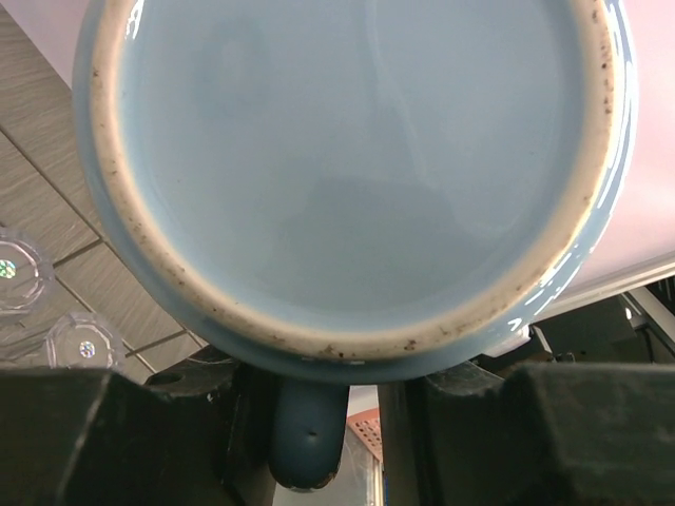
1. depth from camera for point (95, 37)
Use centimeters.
7.1 cm
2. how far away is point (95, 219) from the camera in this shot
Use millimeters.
546 mm
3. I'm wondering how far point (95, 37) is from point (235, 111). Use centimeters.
2.7 cm
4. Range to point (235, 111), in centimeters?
7.3 cm
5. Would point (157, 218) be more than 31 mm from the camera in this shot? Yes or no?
yes
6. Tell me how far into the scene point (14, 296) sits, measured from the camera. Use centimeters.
28.1 cm
